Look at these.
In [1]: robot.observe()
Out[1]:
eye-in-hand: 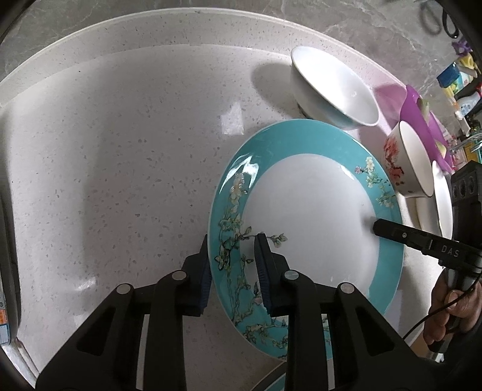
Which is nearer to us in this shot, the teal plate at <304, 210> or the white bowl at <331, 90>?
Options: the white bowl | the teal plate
the teal plate
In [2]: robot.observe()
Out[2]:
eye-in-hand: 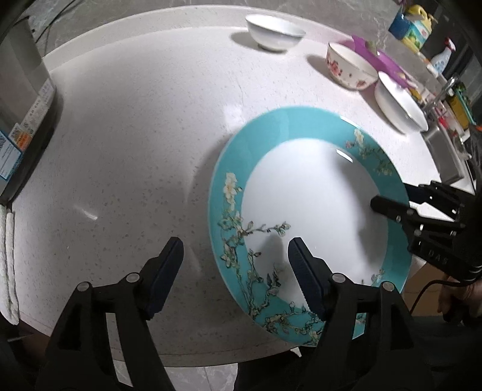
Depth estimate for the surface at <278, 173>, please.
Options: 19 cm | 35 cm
19 cm
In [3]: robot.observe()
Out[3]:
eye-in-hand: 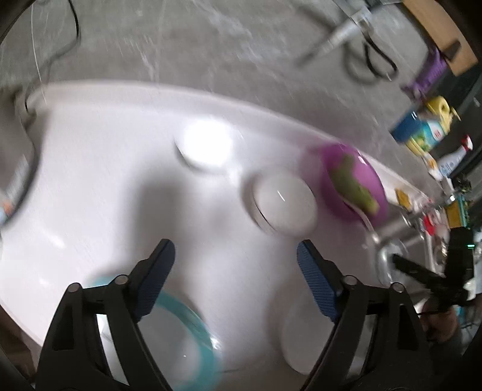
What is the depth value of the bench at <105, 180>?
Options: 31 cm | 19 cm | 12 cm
31 cm
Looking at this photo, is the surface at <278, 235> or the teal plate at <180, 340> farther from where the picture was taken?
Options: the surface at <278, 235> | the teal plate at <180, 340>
the surface at <278, 235>
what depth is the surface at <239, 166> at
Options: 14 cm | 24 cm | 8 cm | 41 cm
41 cm
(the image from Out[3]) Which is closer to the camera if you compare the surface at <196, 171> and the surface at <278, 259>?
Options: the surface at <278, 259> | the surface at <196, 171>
the surface at <278, 259>
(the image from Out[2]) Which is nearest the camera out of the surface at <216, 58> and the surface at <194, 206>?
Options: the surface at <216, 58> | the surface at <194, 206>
the surface at <194, 206>
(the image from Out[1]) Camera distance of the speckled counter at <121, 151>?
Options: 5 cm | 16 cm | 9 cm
16 cm
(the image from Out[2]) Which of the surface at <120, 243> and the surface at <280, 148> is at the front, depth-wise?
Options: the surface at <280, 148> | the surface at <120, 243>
the surface at <120, 243>
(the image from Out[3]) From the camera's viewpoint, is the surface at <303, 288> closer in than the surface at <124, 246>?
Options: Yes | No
No
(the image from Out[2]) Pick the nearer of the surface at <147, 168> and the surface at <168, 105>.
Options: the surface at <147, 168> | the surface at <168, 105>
the surface at <147, 168>
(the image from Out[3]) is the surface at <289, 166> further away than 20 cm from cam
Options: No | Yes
Yes
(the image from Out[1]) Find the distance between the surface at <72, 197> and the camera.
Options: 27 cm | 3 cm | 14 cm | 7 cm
14 cm
